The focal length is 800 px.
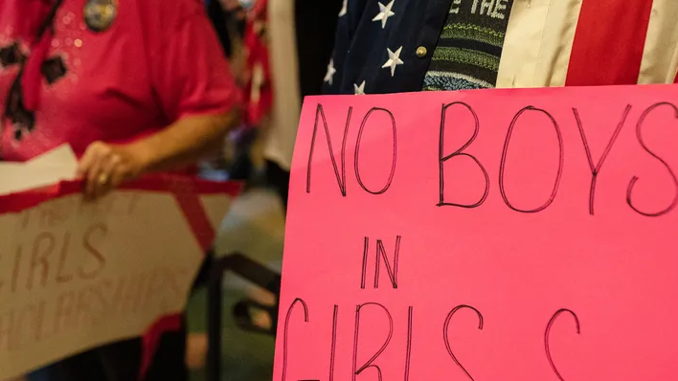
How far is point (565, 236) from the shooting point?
66cm

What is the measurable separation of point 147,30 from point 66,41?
0.13 metres

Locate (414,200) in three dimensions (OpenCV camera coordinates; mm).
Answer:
(68, 9, 728)

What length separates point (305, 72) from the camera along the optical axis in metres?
2.07

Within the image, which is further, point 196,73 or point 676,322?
point 196,73

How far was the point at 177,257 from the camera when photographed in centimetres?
144

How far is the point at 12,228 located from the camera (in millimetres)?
1196

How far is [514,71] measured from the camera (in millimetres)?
765

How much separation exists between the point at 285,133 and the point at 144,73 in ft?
2.98

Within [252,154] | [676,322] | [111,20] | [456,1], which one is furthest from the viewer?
[252,154]

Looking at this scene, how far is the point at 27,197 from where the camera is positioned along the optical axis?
46.9 inches

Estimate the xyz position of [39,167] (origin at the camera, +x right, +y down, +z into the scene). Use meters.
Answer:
(-0.47, -0.04, 1.27)

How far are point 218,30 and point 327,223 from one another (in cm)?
251

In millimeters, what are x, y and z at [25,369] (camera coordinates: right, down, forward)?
(-516, 294, 1323)

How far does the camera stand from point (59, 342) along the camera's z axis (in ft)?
4.42

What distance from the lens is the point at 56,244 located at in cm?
127

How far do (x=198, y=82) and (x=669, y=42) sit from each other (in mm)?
853

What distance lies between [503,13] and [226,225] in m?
2.61

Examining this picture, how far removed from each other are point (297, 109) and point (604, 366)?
1.63 metres

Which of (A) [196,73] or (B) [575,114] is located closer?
(B) [575,114]

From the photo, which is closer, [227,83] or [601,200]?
[601,200]

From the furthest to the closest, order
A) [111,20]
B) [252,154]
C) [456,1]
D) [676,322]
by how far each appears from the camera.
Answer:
[252,154] > [111,20] > [456,1] > [676,322]

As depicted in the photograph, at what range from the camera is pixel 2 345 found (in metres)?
1.28
